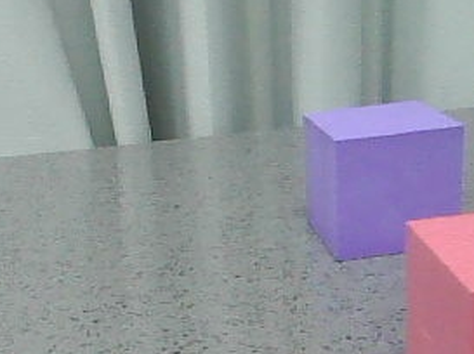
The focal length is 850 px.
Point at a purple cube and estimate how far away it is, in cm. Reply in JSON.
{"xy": [386, 165], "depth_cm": 39.0}
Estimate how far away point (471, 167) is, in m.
0.52
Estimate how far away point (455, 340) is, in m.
0.25
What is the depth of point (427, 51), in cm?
66.6
